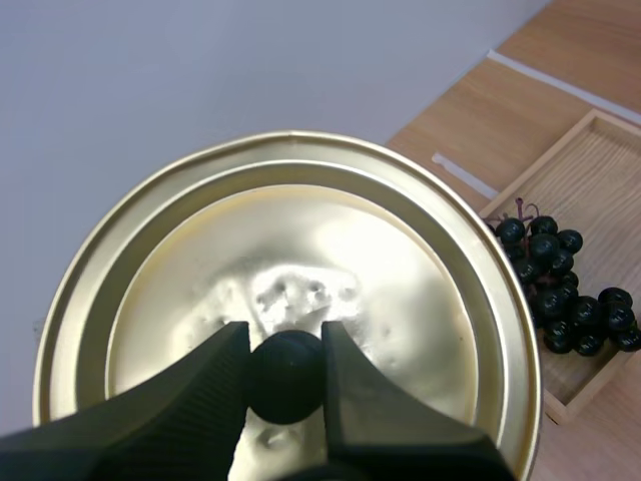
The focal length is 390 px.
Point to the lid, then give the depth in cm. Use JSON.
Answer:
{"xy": [301, 230], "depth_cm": 15.4}

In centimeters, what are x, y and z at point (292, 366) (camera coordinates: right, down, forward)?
(-1.0, 3.8, 11.5)

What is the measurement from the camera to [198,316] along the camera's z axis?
0.149m

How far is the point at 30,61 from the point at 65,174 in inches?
2.76

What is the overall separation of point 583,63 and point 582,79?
0.025 metres

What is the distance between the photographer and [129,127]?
0.252 metres

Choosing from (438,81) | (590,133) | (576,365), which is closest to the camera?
(576,365)

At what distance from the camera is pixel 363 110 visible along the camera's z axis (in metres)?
0.398

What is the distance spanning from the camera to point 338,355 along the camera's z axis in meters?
0.094

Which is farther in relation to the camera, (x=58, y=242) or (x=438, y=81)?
(x=438, y=81)

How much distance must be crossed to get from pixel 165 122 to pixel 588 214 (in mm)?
367

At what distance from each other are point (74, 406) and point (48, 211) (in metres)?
0.175

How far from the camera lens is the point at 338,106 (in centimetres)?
37.0

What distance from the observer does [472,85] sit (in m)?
0.468

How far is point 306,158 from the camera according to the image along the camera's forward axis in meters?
0.147

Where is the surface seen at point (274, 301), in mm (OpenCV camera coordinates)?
(-20, 23, 149)

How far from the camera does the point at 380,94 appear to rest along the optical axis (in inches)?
15.70

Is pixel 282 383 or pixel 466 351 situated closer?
pixel 282 383
